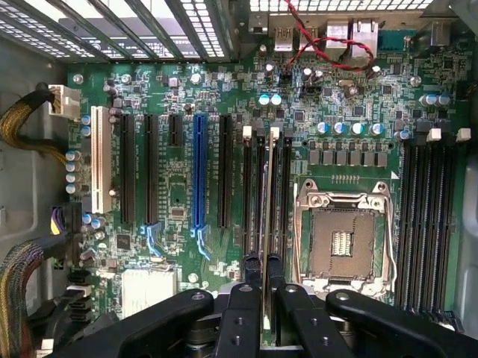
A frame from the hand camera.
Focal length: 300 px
[request] Which half of the photo would you search to find the square metal CPU socket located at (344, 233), left or right?
[reply] Right
[request] What sign is the square metal CPU socket's horizontal offset from centre if leftward counts as positive, negative or positive?
[reply] Negative
